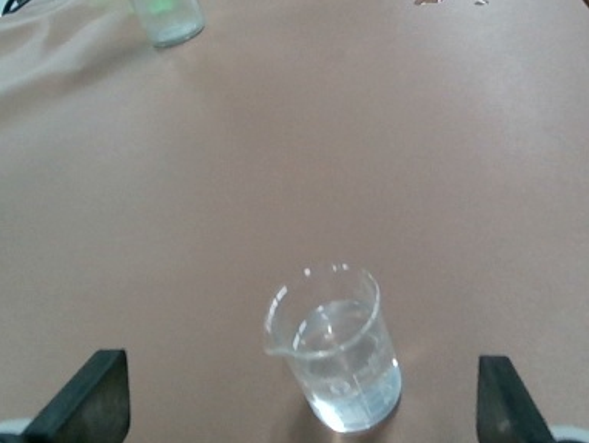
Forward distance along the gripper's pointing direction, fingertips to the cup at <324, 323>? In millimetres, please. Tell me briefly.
105mm or so.
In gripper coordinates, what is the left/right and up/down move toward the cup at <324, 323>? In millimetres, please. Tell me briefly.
Move the gripper 1mm right and 32mm down.
